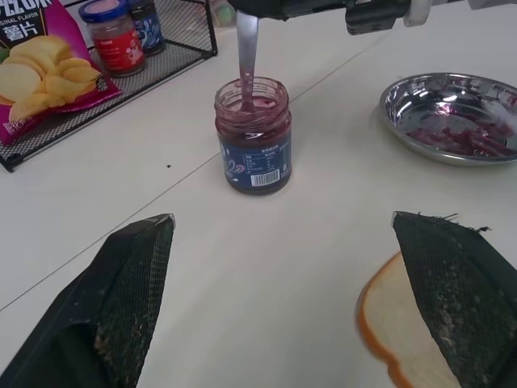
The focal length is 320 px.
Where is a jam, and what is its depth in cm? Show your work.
Position in the image: (254, 135)
Edge pixels: (218, 137), (290, 134)
Span in the image = sqrt((290 - 218)^2 + (137 - 134)^2) = 72 px
True span: about 5.3 cm
Distance = focal length * true span / span in the image = 320 * 5.3 / 72 = 23.6 cm
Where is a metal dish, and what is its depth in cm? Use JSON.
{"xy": [424, 107], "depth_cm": 32.5}
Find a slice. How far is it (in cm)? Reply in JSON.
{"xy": [396, 333], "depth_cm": 17.7}
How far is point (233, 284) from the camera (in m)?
0.215
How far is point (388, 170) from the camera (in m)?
0.276
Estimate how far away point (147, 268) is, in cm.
7.8
